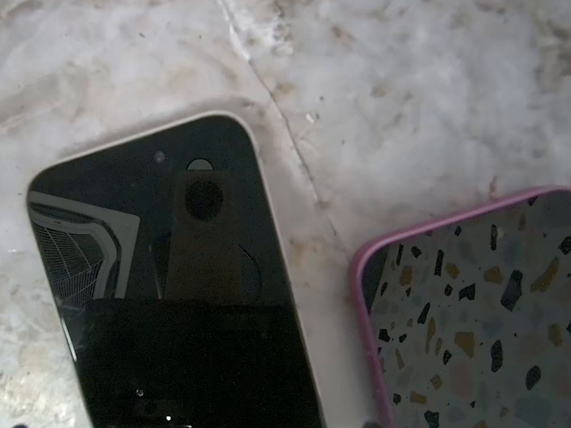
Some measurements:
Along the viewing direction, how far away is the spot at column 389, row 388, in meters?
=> 0.117 meters
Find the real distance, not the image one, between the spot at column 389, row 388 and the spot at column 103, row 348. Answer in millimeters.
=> 87 millimeters
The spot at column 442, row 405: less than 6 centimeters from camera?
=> nope
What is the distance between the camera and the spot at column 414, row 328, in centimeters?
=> 11.8 centimeters
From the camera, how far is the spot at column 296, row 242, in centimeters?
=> 12.0 centimeters
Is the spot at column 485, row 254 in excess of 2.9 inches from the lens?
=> yep
